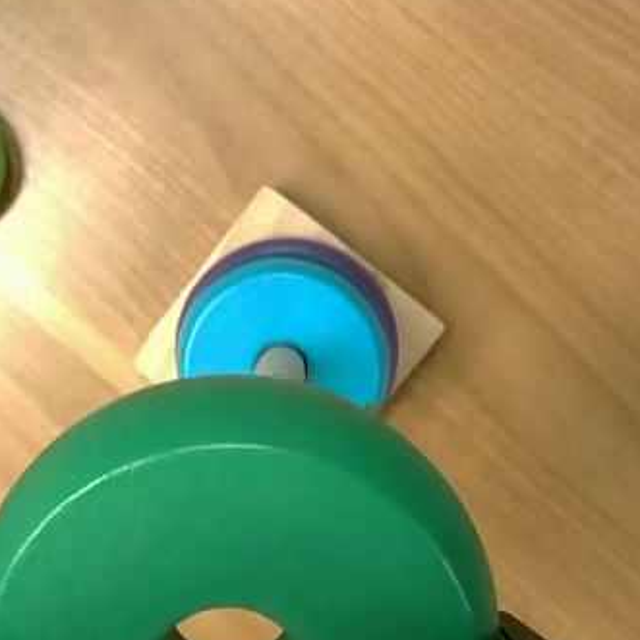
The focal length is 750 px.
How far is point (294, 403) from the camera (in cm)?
8.1
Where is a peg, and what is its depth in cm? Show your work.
Location: (281, 360)
Opposite edges: (258, 357), (305, 365)
Size in the image = sqrt((305 - 258)^2 + (365 - 357)^2) = 48 px
Real size: about 1.4 cm
Distance = focal length * real size / size in the image = 750 * 1.4 / 48 = 21.9 cm
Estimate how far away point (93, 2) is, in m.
0.28
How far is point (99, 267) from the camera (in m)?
0.30
